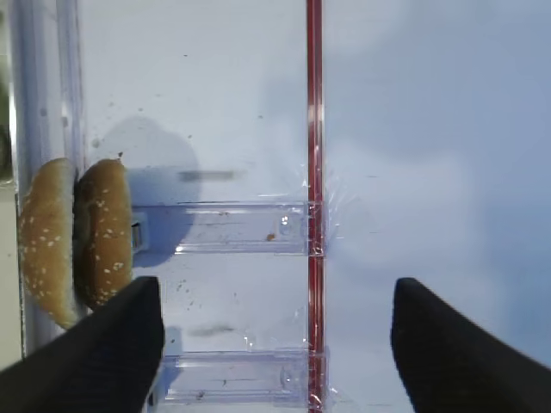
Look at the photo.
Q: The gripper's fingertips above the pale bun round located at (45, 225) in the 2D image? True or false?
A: False.
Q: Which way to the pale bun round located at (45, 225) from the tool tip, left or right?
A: left
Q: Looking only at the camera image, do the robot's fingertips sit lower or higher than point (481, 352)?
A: Higher.
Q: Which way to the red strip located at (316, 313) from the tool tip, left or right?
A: right
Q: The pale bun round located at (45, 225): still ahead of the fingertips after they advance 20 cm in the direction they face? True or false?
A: False.
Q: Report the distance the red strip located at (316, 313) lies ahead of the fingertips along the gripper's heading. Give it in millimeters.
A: 148
